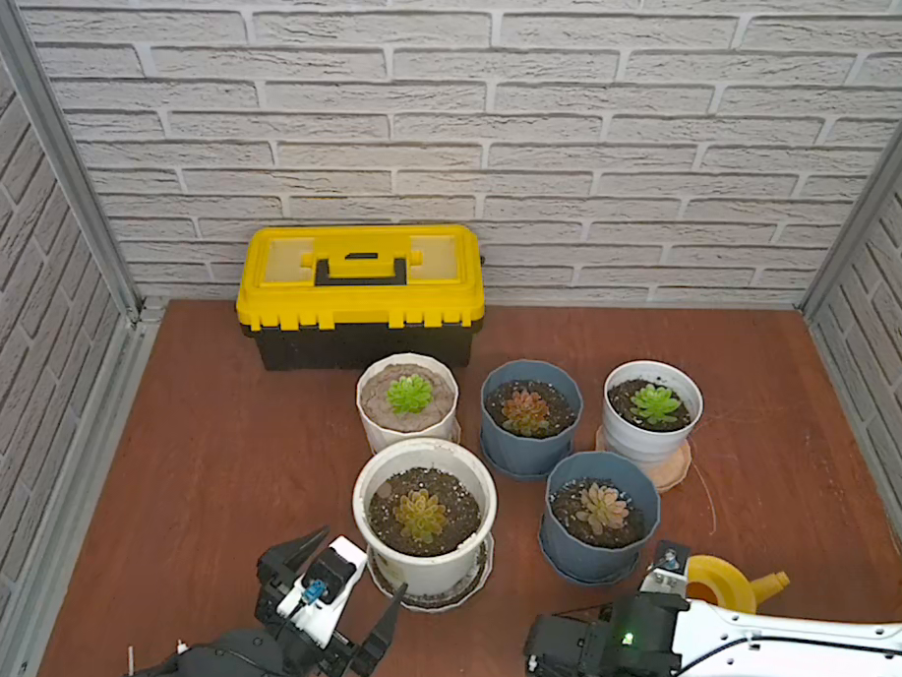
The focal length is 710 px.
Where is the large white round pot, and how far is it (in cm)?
(425, 507), 85.5 cm
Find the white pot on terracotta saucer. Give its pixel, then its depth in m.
(651, 407), 0.971 m
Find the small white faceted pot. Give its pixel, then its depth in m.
(399, 397), 0.949 m
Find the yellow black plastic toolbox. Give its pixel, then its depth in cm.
(337, 306), 101.8 cm
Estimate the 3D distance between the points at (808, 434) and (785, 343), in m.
0.19
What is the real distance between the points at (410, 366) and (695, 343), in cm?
50.7
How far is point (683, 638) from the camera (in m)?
0.54
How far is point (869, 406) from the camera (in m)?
1.11
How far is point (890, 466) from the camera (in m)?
1.06
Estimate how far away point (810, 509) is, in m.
0.99
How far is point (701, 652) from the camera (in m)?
0.53
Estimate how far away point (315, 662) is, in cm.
60.6
